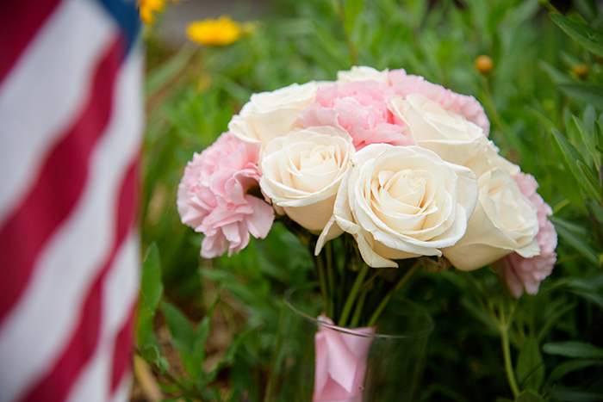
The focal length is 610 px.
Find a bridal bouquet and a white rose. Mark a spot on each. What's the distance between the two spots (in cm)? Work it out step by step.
Bridal bouquet: at (371, 188), depth ≈ 30.9 cm
White rose: at (403, 204), depth ≈ 30.6 cm
Difference in the image plane ≈ 1.7 cm
Depth difference = 30.9 - 30.6 = 0.3 cm
Distance = sqrt(difference in the image plane^2 + depth difference^2) = sqrt(1.7^2 + 0.3^2) = 1.7 cm
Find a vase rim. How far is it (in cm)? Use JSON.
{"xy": [355, 331], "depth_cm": 35.8}
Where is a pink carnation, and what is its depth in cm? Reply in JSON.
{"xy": [545, 239], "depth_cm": 35.0}
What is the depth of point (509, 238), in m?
0.318
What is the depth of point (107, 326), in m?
0.297
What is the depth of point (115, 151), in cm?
29.1
